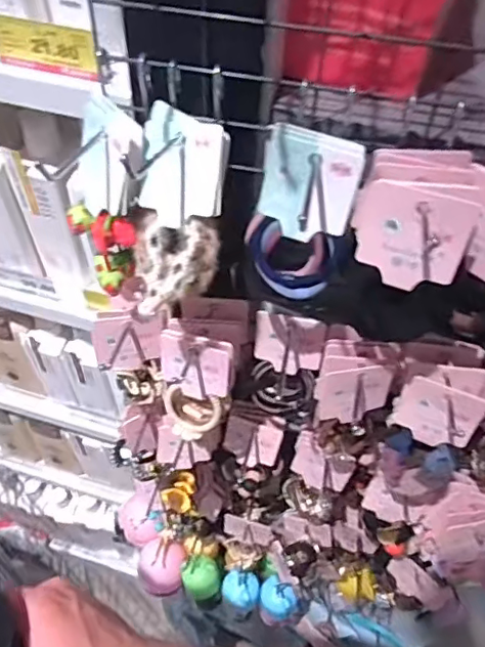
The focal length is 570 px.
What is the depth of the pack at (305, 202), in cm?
35.0
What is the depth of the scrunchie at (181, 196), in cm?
34.8
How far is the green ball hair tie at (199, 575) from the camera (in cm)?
79.5
